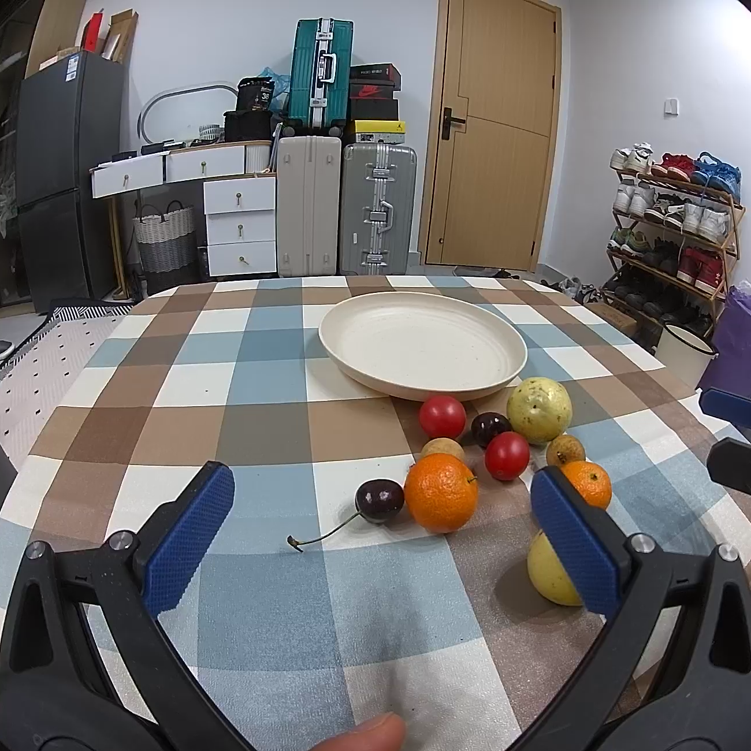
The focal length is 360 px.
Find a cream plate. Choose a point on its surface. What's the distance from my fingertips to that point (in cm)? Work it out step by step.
Where the fingertips would meet: at (380, 455), depth: about 13.1 cm
Cream plate: at (408, 345), depth: about 41.9 cm
Forward = object depth - fingertip depth = 41.9 - 13.1 = 28.8 cm
Right of the fingertips: about 3.2 cm
Down from the fingertips: about -5.5 cm
Distance = sqrt(forward^2 + right^2 + down^2) = sqrt(28.8^2 + 3.2^2 + (-5.5)^2) = 29.5 cm
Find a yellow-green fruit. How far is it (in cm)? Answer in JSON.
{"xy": [549, 577], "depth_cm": 15.6}
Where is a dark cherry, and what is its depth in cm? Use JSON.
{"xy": [488, 426], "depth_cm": 28.4}
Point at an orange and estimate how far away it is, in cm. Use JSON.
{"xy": [440, 489], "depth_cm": 20.2}
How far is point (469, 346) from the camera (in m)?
0.429
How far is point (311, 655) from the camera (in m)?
0.140
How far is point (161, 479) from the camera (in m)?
0.228
